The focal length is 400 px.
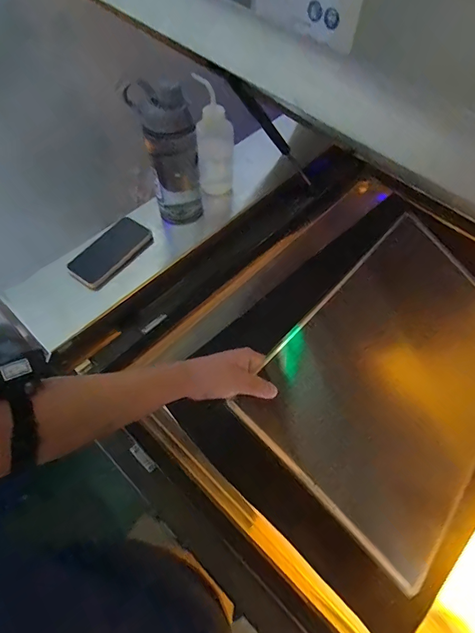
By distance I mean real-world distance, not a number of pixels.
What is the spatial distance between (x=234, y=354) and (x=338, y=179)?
602 mm

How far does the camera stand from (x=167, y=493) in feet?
1.961

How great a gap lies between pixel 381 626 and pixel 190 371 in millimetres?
412

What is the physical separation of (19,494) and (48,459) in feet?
0.174

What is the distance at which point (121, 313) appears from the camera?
2.331 ft

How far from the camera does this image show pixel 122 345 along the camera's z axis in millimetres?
717

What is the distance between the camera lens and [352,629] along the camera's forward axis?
0.518m

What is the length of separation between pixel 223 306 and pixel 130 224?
23.8cm

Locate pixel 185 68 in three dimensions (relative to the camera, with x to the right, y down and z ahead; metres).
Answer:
(-0.089, -0.426, 0.682)

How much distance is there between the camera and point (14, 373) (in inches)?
16.19

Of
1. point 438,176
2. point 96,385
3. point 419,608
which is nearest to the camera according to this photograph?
point 96,385

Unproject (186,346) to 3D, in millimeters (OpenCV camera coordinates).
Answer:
(-92, 55, 720)

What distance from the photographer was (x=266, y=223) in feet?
2.689

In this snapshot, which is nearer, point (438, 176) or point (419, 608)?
point (419, 608)

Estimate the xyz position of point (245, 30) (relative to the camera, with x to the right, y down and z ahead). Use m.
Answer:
(0.014, -0.510, 0.709)

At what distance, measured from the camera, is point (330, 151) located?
91.7cm

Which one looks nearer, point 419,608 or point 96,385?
point 96,385

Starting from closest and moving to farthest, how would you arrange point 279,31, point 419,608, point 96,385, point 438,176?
point 96,385, point 419,608, point 279,31, point 438,176

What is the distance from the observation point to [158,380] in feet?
1.629

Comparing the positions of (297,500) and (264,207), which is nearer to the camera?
(297,500)

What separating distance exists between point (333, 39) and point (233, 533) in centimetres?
81.5

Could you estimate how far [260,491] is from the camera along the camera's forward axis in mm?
586

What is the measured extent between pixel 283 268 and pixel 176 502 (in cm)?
46.5
